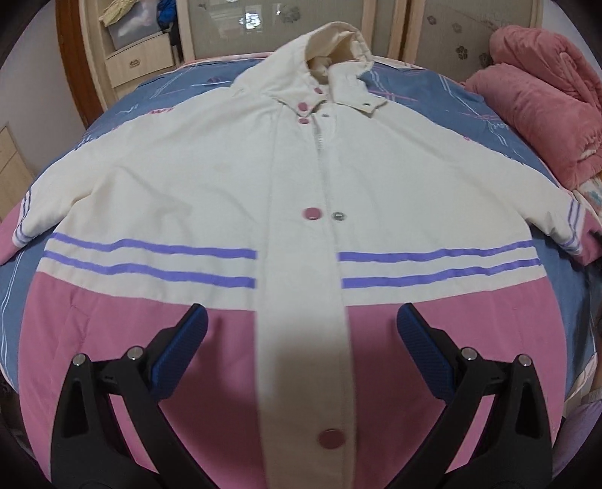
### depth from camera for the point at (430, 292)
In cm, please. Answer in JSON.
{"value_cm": 14.3}

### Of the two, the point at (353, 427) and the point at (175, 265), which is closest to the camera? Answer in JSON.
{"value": "point at (353, 427)"}

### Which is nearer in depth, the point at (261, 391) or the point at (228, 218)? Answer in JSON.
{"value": "point at (261, 391)"}

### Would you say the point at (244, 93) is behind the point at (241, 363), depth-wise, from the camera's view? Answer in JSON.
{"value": true}

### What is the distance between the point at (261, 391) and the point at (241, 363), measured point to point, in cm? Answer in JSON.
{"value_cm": 2.0}

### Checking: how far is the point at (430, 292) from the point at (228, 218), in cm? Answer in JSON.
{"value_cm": 16.1}

